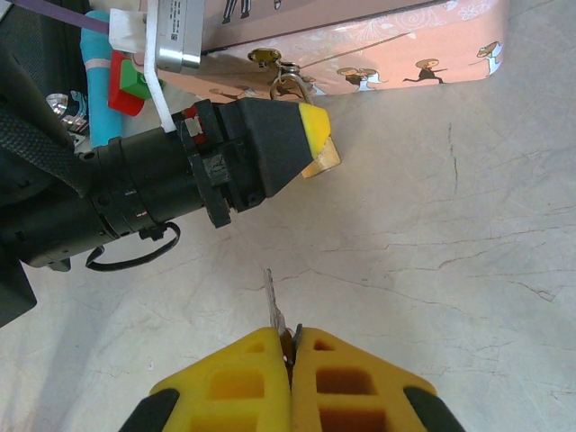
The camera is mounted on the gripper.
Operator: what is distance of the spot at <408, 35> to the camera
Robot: 0.173 meters
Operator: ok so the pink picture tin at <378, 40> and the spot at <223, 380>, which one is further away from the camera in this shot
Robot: the pink picture tin at <378, 40>
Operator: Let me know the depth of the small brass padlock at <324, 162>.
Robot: 0.257 meters
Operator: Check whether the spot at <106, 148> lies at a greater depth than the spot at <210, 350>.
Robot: no
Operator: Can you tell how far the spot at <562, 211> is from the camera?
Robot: 0.189 meters
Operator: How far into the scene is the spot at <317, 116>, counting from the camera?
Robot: 0.215 meters
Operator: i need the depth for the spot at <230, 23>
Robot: 0.216 meters
